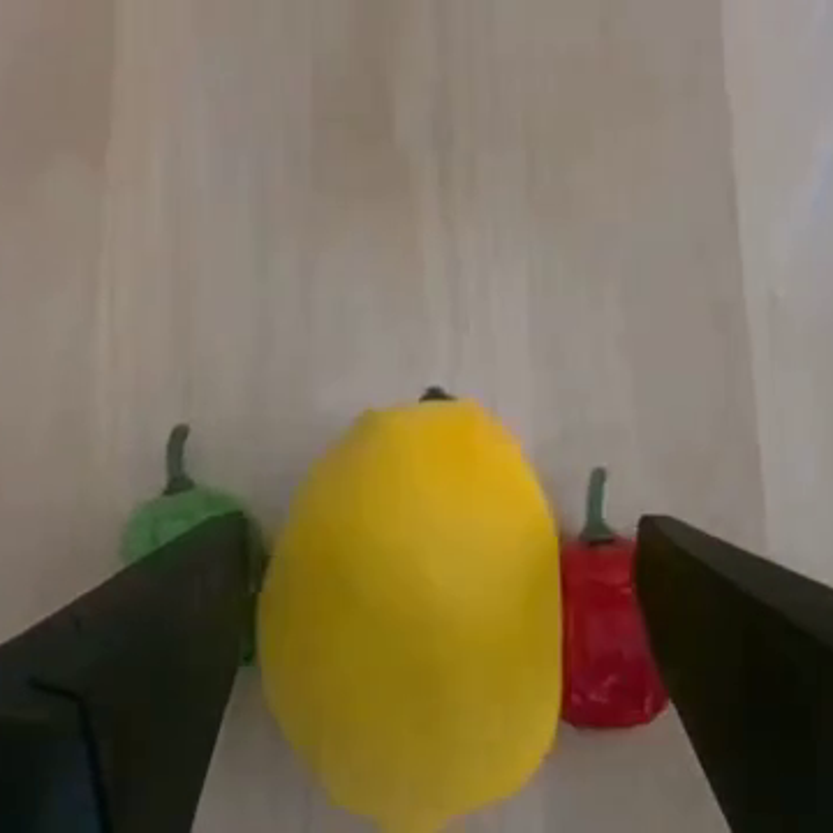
To bring the tiny red pepper seen at (x=609, y=623) horizontally closer to the yellow lemon, is moving it rightward in the image the wrong way?
Yes.

Numbering the items starting from the image's left edge, which gets number 1, the tiny red pepper seen at (x=609, y=623) or the yellow lemon?
The yellow lemon.

